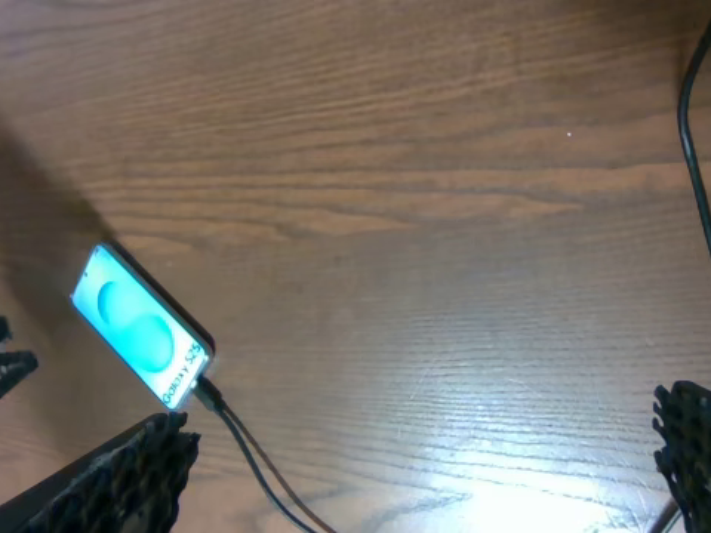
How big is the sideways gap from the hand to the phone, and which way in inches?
7.8 inches left
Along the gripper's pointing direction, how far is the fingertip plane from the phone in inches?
9.9 inches
